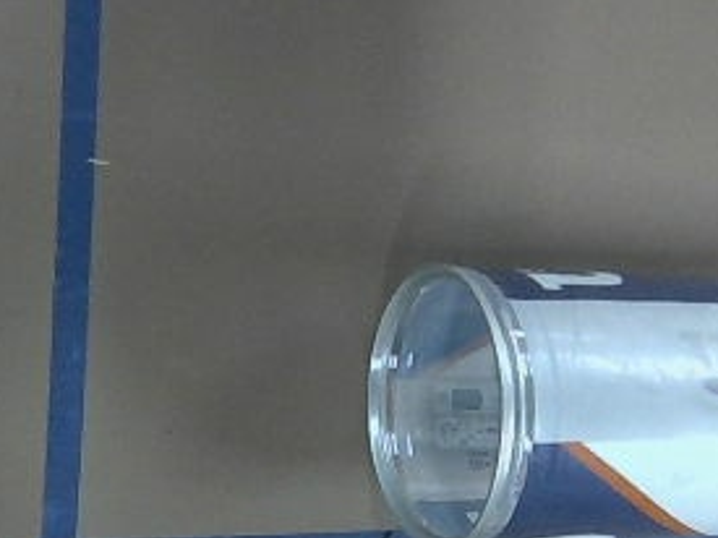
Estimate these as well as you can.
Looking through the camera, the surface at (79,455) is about 32.4 cm away.
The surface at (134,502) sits 33.1 cm from the camera.
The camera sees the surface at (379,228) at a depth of 35.7 cm.
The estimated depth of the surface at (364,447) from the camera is 36.0 cm.
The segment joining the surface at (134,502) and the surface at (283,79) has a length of 12.4 cm.
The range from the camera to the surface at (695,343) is 32.3 cm.
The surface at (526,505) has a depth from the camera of 30.2 cm.
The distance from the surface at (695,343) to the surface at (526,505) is 6.3 cm.
